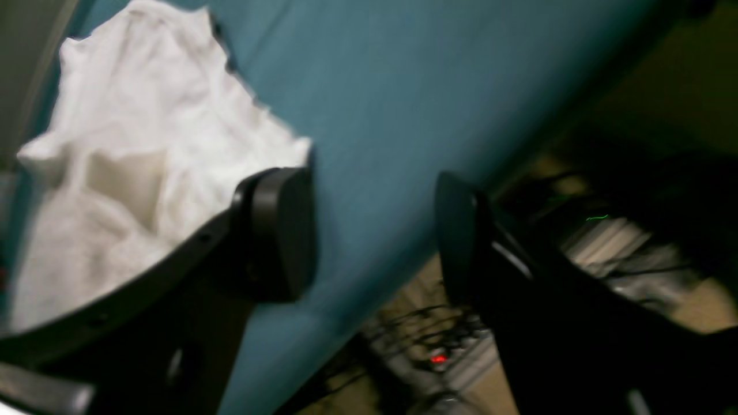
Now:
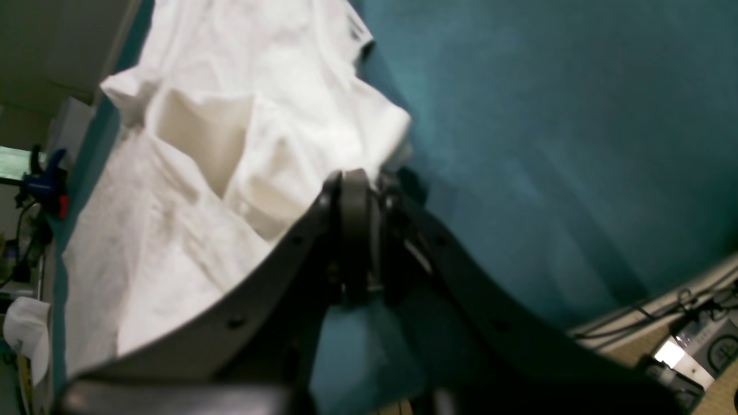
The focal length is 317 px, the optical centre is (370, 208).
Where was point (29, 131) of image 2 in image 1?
out of view
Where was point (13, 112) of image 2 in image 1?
out of view
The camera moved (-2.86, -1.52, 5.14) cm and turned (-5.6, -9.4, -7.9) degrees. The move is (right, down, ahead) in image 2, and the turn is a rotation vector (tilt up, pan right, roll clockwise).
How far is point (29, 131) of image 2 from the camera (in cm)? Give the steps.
In image 1: out of view, so can't triangulate
Estimated depth: about 70.6 cm
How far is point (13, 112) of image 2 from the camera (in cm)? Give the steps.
In image 1: out of view, so can't triangulate
Estimated depth: about 65.7 cm
